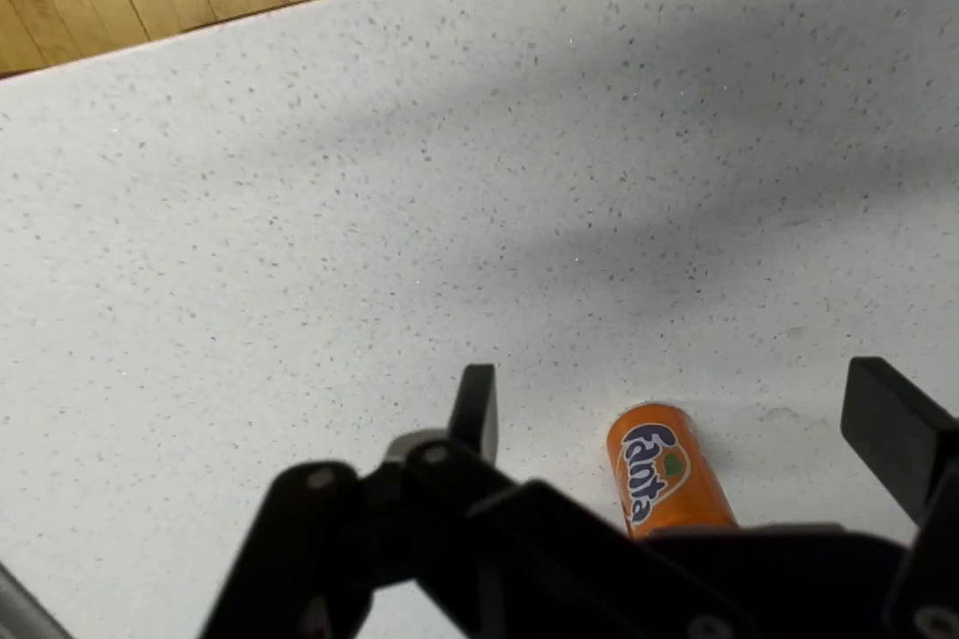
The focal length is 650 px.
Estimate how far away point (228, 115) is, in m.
0.303
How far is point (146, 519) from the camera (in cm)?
42.1
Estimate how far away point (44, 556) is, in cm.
43.0
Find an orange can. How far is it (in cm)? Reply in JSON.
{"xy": [670, 490], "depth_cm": 33.7}
